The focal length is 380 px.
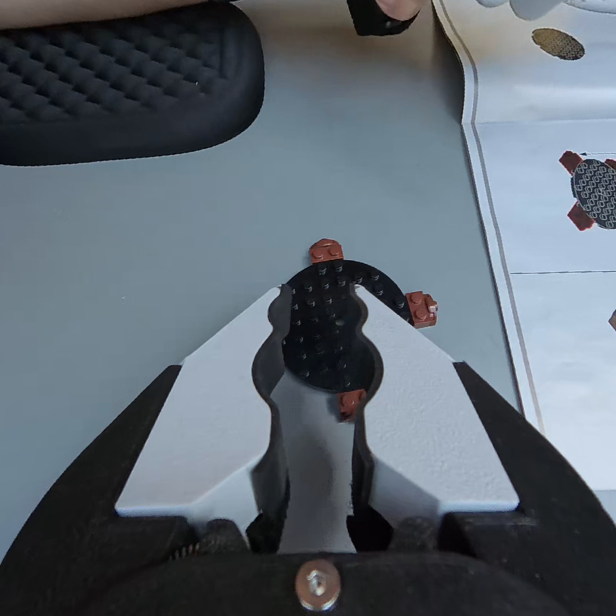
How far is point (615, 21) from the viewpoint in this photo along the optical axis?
249 mm

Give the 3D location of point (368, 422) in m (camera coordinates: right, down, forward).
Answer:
(0.013, 0.024, 0.078)

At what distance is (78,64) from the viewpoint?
0.242 m

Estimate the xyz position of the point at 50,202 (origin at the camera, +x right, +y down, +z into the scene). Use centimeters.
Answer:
(-14.2, -5.8, 22.0)

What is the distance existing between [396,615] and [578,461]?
141mm

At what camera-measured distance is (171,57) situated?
237 millimetres

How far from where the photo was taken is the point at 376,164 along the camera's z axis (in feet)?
0.709

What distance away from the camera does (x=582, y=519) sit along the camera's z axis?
0.058m

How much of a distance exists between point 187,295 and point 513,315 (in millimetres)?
156

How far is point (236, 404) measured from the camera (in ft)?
0.273

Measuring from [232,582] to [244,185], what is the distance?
0.198 m

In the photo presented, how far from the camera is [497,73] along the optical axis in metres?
0.223

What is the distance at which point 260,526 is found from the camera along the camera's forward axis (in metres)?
0.143

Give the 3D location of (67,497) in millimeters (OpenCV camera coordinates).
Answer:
(-41, 33, 66)

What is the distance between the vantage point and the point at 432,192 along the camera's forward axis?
206 mm
